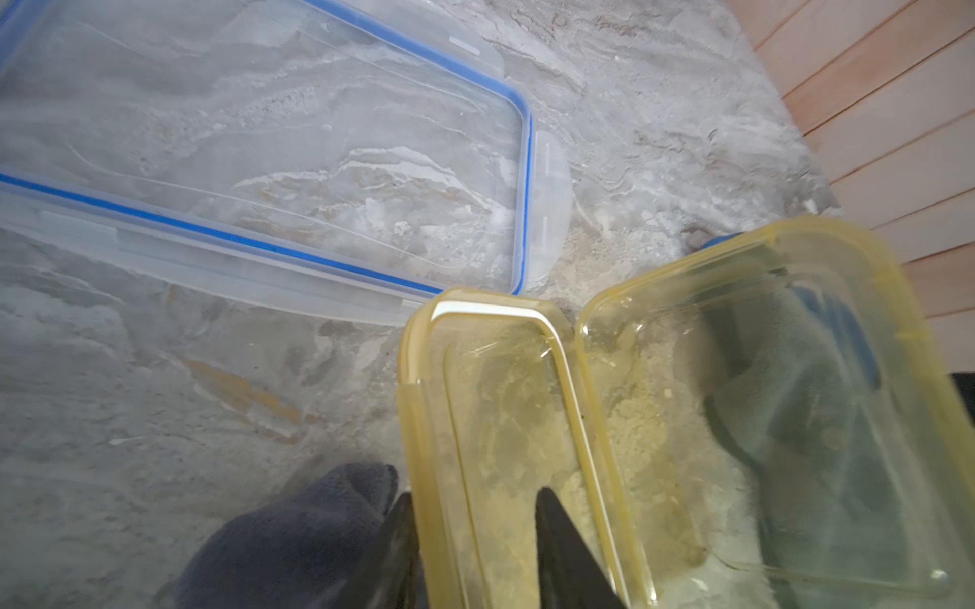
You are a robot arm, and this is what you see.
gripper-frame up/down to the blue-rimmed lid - 0.09 m up
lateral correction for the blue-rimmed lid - 0.10 m left
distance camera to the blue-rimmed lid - 0.17 m
